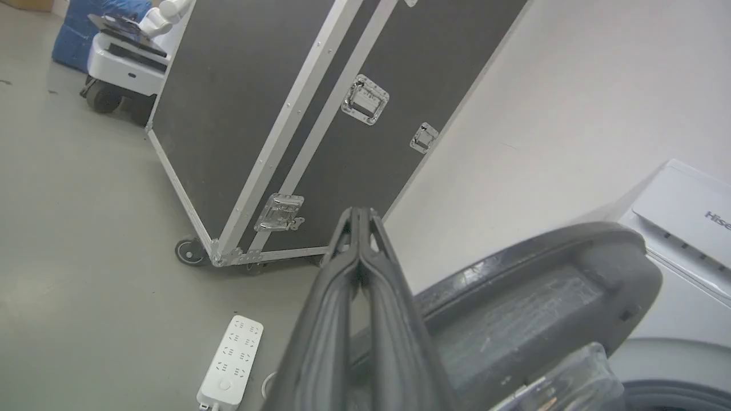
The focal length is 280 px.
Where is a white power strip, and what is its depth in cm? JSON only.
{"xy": [231, 362], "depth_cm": 68.9}
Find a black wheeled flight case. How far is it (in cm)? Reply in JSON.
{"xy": [273, 113], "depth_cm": 70.3}
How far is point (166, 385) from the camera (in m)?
0.595
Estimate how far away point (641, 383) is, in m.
0.367
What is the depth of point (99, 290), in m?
0.693
